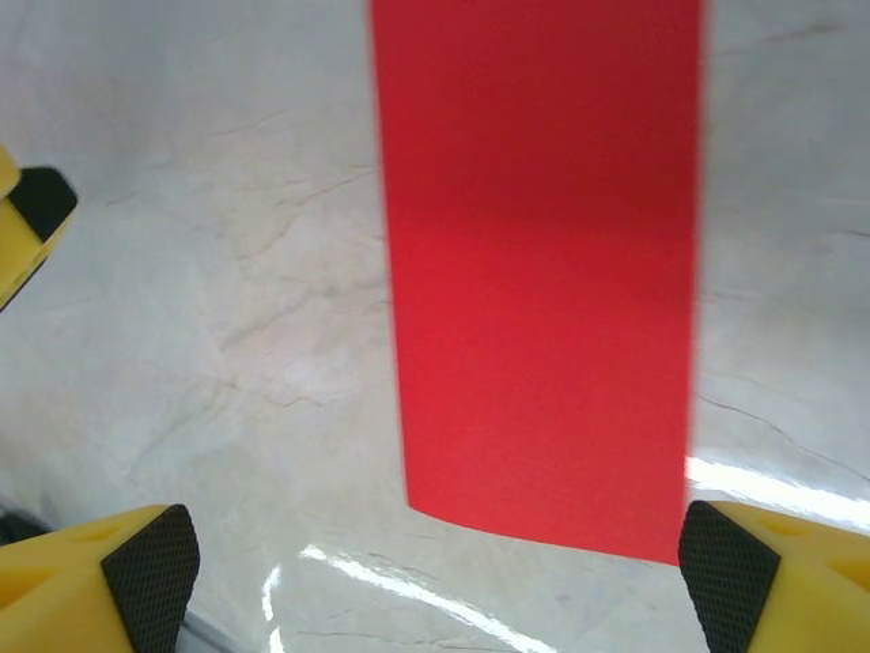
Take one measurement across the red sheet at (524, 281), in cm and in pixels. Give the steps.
Physical size ≈ 9.5 cm
Edges: (393, 281), (692, 281)
Size in pixels = 692 - 393 = 299 px
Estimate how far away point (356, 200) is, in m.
0.190
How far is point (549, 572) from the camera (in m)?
0.182
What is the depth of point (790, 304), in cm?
13.2
